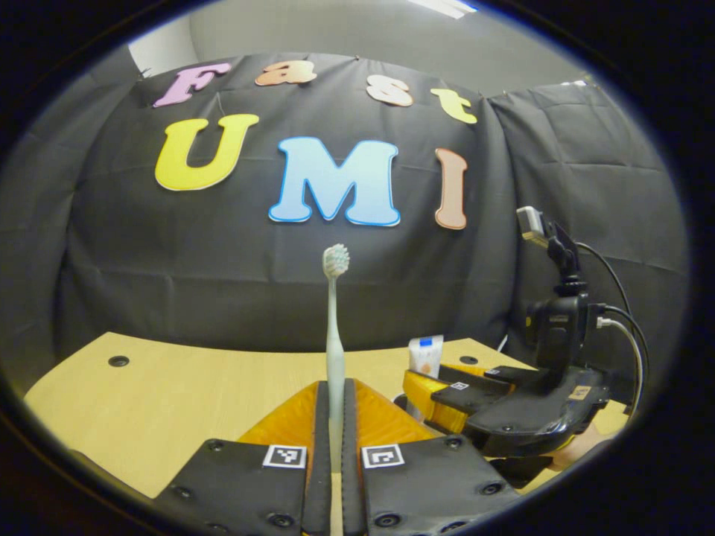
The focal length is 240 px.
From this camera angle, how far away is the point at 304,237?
69.1 cm

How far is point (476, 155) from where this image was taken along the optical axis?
35.05 inches

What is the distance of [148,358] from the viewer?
0.402 metres

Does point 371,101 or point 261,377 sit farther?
point 371,101

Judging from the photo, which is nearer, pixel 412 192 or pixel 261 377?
pixel 261 377

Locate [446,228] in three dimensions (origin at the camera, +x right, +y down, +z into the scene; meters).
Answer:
(0.335, -0.170, 0.840)

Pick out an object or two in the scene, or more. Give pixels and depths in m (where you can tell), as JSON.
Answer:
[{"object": "pale toothbrush", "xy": [334, 350]}, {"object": "toothpaste", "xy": [426, 356]}, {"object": "light wooden desktop", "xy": [156, 387], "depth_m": 0.308}]

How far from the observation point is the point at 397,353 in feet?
2.346

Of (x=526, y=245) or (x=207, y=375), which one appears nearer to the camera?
(x=207, y=375)

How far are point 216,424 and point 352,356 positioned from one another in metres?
0.451

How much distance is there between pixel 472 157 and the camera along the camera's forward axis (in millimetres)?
881

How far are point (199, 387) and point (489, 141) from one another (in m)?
1.569

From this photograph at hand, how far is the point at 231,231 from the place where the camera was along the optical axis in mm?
621

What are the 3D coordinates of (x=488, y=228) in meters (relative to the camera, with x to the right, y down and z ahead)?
(0.574, -0.195, 0.919)

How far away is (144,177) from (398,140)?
917 millimetres

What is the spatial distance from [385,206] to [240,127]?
0.582 metres

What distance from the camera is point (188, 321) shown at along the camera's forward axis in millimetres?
587

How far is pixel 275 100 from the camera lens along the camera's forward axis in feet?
2.026
